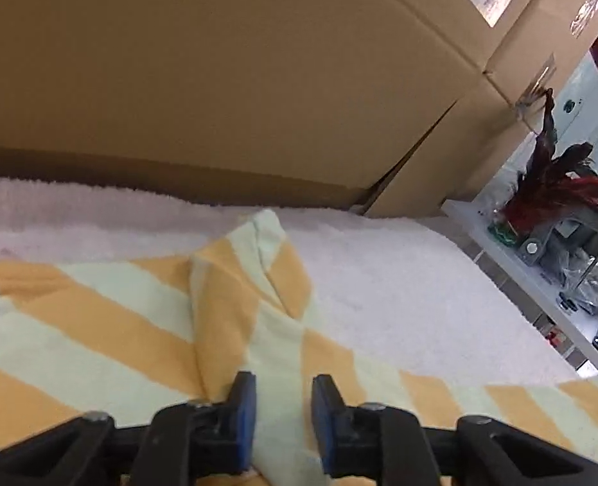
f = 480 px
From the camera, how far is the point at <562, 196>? I'd estimate 50.5 centimetres.
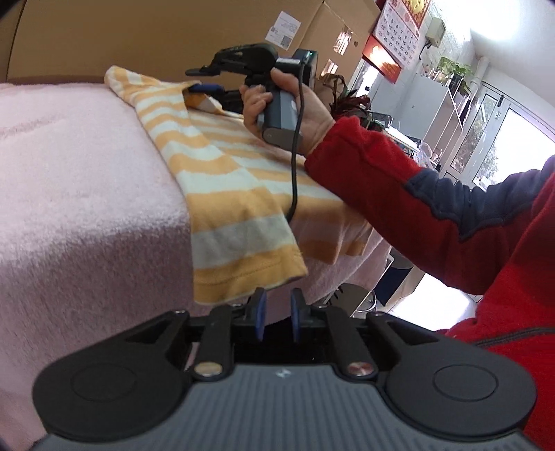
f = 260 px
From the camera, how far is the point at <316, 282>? I'd estimate 32.4 centimetres.
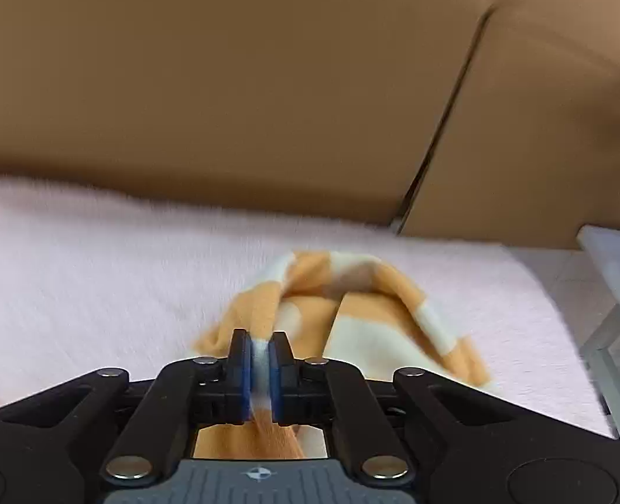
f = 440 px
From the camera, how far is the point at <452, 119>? I'd estimate 21.9 centimetres.
